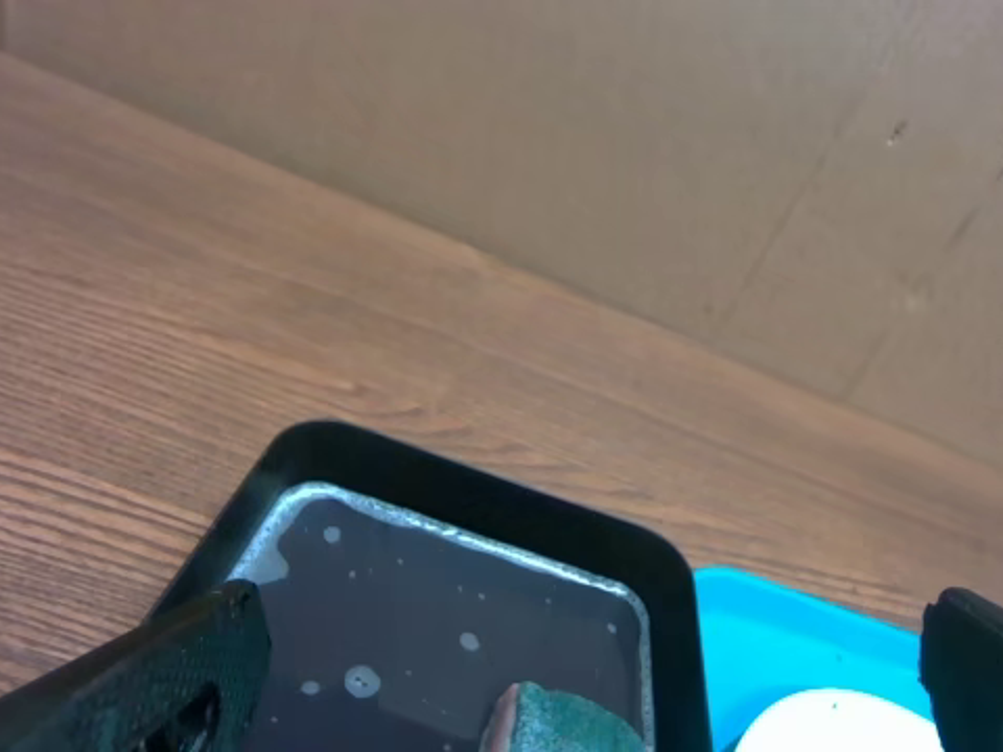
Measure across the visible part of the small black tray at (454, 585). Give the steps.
True size ≈ 20.0 cm
Edges: (170, 586), (692, 586)
Apparent size = 692 - 170 = 522 px
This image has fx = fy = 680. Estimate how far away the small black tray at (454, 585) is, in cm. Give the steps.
Distance = focal length · true size / apparent size = 680 · 20.0 / 522 = 26.1 cm
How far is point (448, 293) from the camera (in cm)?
51.1
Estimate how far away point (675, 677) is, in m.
0.28
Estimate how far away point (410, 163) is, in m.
0.58
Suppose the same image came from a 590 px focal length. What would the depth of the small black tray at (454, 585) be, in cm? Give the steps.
Distance = focal length · true size / apparent size = 590 · 20.0 / 522 = 22.6 cm
